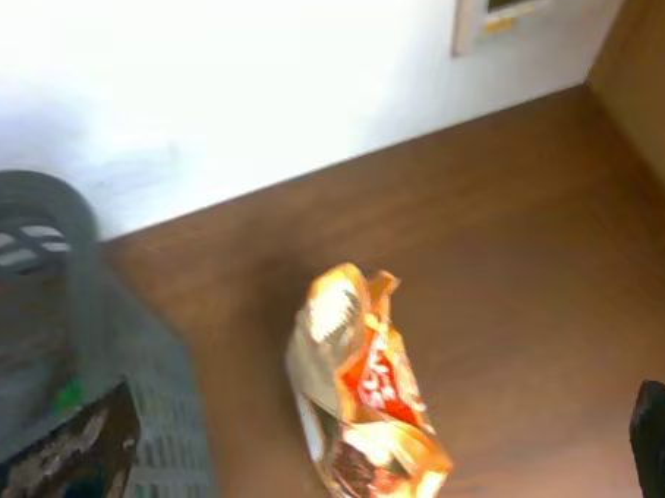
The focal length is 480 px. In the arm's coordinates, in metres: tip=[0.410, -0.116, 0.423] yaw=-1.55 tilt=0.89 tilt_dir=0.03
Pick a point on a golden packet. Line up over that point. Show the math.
Golden packet: at (380, 456)
Where the gripper would land: (394, 449)
Gap right in the picture ≈ -0.010 m
Gap up in the picture ≈ -0.005 m
Picture right, in the arm's axes = (cos(yaw), sin(yaw)) = (cos(-1.55), sin(-1.55)) = (0.021, -1.000)
Picture up, in the arm's axes = (-sin(yaw), cos(yaw)) = (1.000, 0.021)
Move = gap right × picture right + gap up × picture up = -0.010 × (0.021, -1.000) + (-0.005) × (1.000, 0.021) = (-0.005, 0.010) m
Target = tip + move = (0.410, -0.116) + (-0.005, 0.010) = (0.405, -0.106) m
Length of the move = √((-0.005)² + 0.010²) = 0.011 m
Lined up before moving (within 0.02 m)? 0.011 < 0.02, so yes
